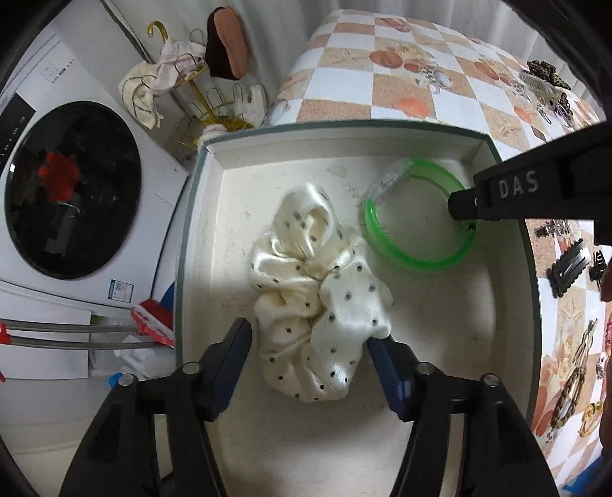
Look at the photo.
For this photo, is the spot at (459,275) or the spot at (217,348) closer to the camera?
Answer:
The spot at (217,348).
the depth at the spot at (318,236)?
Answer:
Approx. 103mm.
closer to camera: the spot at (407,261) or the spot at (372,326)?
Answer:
The spot at (372,326).
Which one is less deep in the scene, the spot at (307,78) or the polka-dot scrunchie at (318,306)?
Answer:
The polka-dot scrunchie at (318,306).
